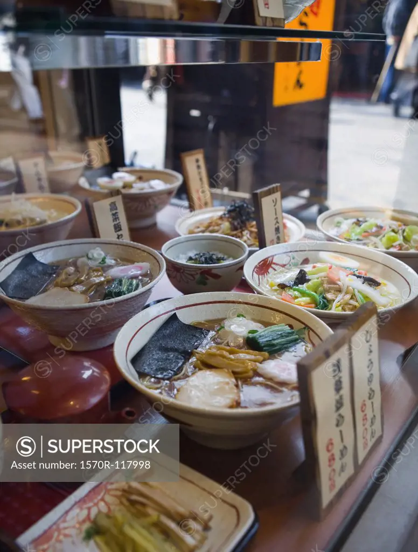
Operator: Which sits closer to the camera, the plate of noodles @ column 235, row 224 or the wooden sign @ column 342, row 405, in this frame?
Robot: wooden sign
Operator: Which sits closer to the camera, the noodle soup @ column 236, row 366 or the wooden sign holder @ column 309, row 405, in this frame?
Robot: wooden sign holder
Operator: Which sits closer to the camera, the spot at column 327, row 450 or the spot at column 274, row 228, in this frame?
Robot: spot at column 327, row 450
Operator: depth from camera for the spot at column 370, row 377
Use centimetres.
Robot: 58.4
Operator: Is the gap between the camera and the spot at column 91, row 429 smaller than 100 centimeters?
Robot: yes
Operator: The spot at column 327, row 450 from the wooden sign @ column 342, row 405, distance (centimetres)?
Robot: 4.0
